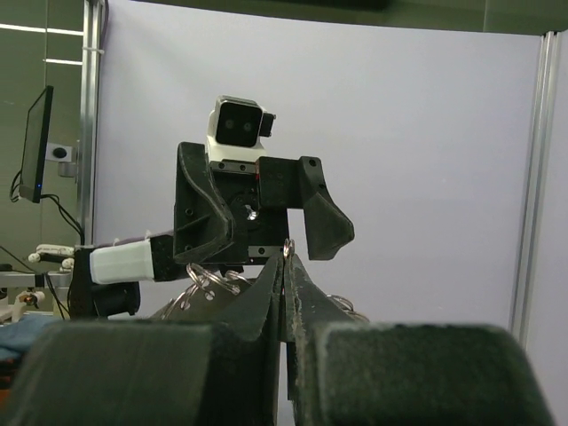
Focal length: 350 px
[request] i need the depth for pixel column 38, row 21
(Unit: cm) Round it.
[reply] 221
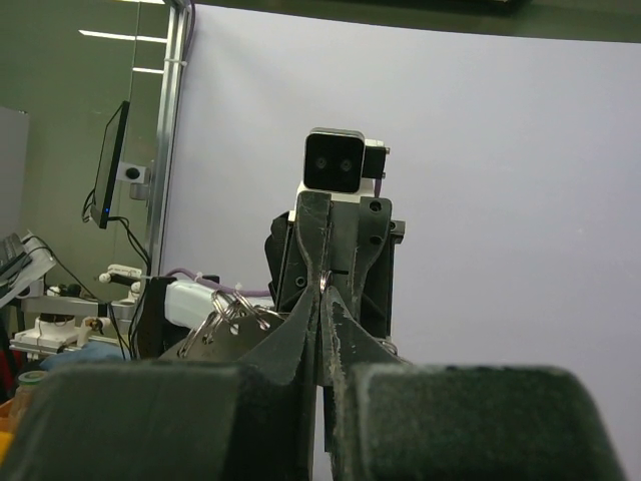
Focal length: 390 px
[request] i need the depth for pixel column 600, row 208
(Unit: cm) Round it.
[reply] 72
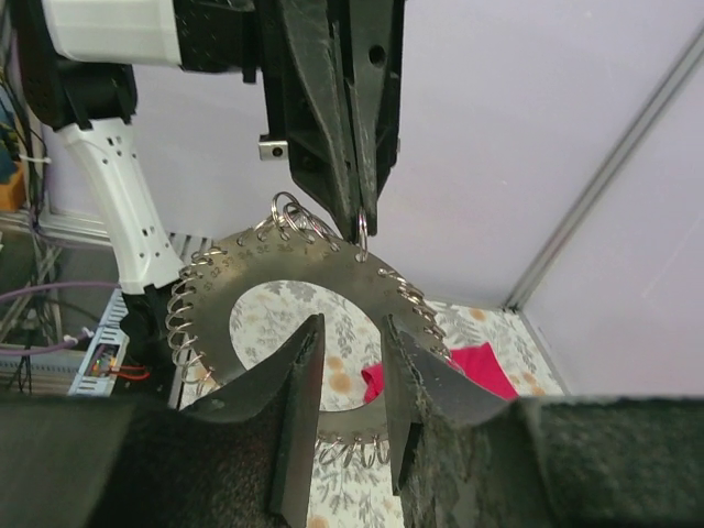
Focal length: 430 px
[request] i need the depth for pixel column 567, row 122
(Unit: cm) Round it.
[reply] 79
